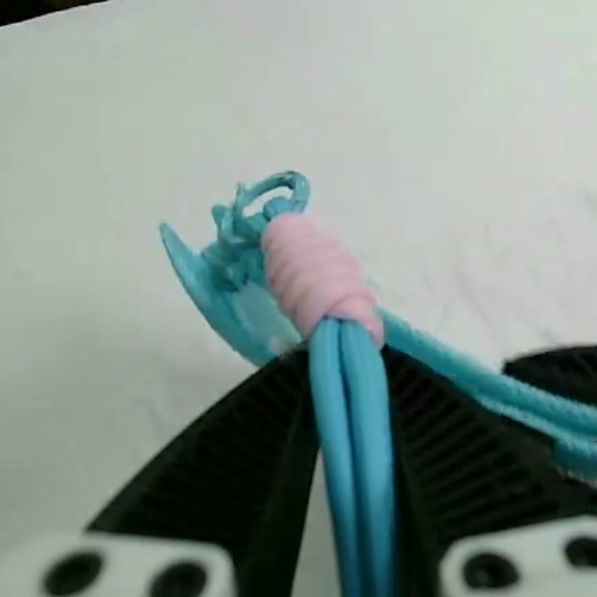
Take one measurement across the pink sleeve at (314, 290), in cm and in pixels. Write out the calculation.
Real size ≈ 1.8 cm
Edges: (283, 311), (356, 262)
Size in the image = √((356 − 283)² + (311 − 262)²) = 88 px
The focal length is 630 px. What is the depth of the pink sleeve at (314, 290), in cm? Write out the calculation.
Depth = focal length × real size ÷ size in the image = 630 × 1.8 ÷ 88 = 12.9 cm
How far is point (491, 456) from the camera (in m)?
0.093
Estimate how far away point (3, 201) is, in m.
0.439
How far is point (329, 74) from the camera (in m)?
0.472
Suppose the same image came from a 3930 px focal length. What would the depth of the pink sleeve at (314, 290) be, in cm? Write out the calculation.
Depth = focal length × real size ÷ size in the image = 3930 × 1.8 ÷ 88 = 80.4 cm
